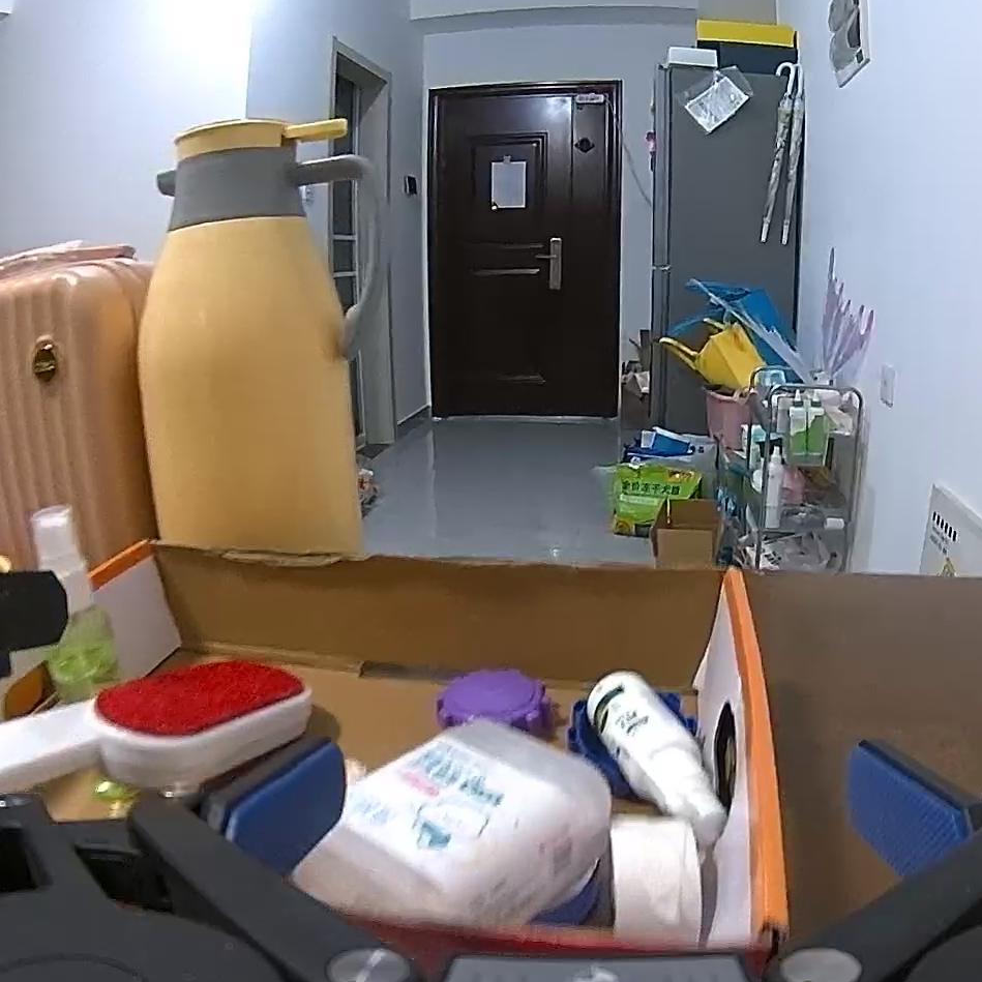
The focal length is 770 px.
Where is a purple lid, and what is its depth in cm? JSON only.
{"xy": [494, 695], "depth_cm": 34.8}
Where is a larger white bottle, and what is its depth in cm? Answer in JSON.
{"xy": [463, 830], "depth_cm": 20.1}
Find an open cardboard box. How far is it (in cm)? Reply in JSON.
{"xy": [442, 607], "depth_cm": 38.1}
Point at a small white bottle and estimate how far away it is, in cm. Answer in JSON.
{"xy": [654, 747], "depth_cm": 26.8}
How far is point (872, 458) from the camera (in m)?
1.799
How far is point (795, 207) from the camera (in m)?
2.625
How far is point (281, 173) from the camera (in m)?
0.390
